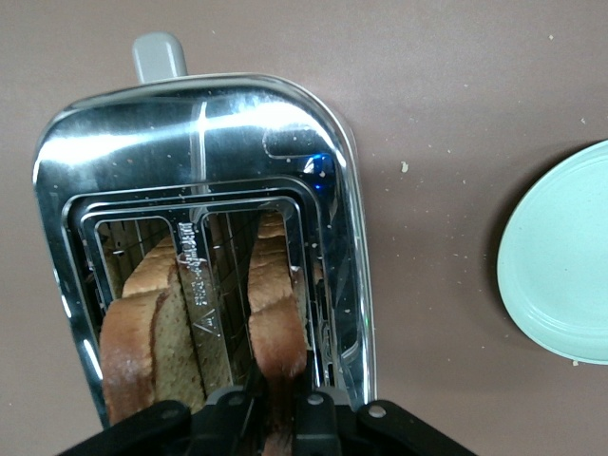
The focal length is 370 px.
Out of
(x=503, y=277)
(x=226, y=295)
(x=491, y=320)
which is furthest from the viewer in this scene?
(x=491, y=320)

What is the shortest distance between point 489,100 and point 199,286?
10.60 inches

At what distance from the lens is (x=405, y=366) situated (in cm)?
37.4

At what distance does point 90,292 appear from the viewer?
17.7 centimetres

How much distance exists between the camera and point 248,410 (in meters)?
0.12

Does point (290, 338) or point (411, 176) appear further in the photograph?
point (411, 176)

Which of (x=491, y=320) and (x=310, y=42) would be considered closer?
(x=310, y=42)

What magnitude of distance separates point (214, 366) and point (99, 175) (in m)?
0.10

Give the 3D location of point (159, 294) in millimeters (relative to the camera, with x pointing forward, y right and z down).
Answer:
(149, -60, 26)

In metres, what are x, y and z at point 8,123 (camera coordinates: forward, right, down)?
(0.350, -0.287, -0.104)

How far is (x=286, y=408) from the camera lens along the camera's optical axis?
5.17 inches

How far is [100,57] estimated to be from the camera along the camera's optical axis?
32.2cm

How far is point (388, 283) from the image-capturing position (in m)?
0.35

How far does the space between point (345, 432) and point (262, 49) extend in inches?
11.54

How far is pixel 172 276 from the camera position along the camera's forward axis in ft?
0.53

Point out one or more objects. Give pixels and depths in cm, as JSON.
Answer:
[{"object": "toaster", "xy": [237, 123], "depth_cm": 14.4}]

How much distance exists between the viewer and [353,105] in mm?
309

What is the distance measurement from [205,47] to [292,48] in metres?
0.07
